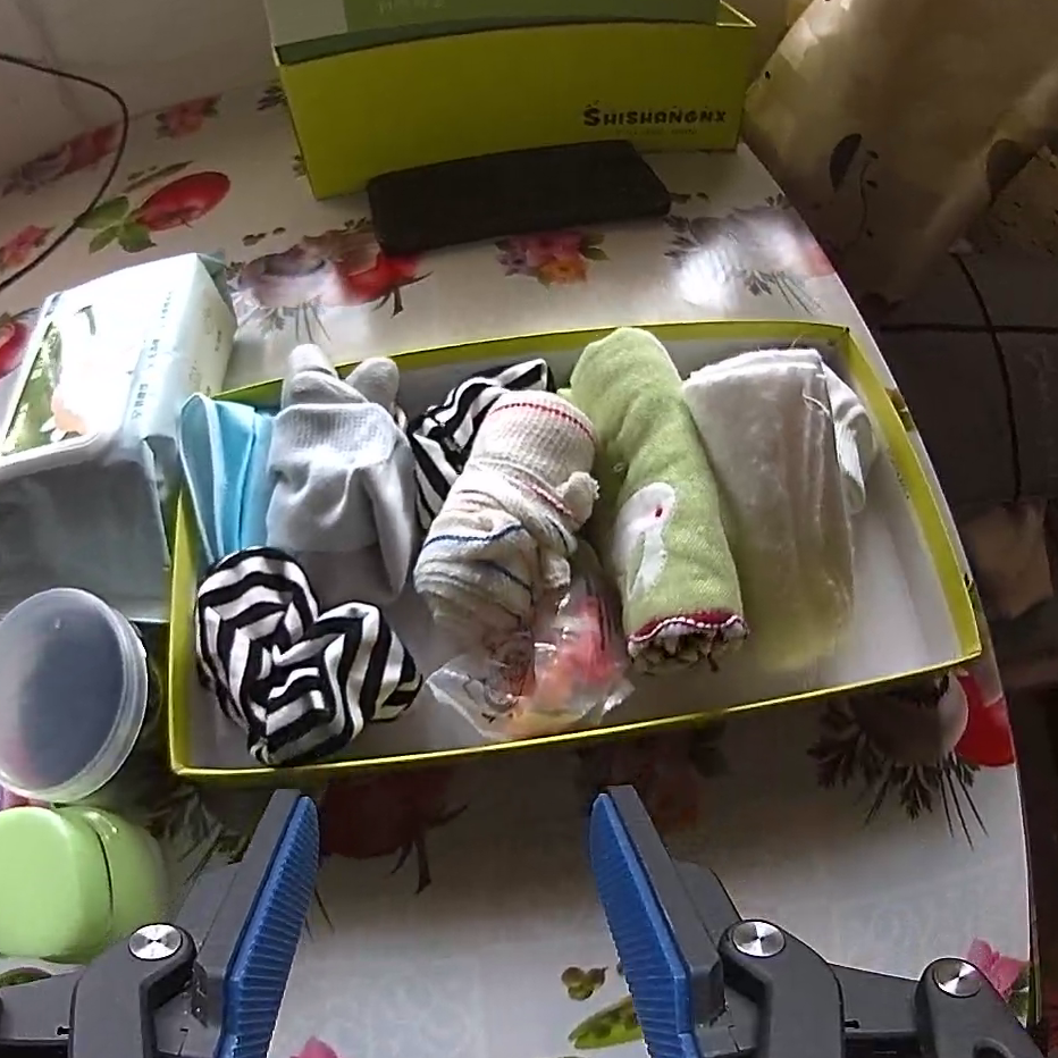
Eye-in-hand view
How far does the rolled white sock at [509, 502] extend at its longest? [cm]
Approximately 9 centimeters.
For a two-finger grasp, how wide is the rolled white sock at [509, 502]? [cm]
Approximately 4 centimeters.
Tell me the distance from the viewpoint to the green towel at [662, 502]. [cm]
Approximately 20 centimeters.
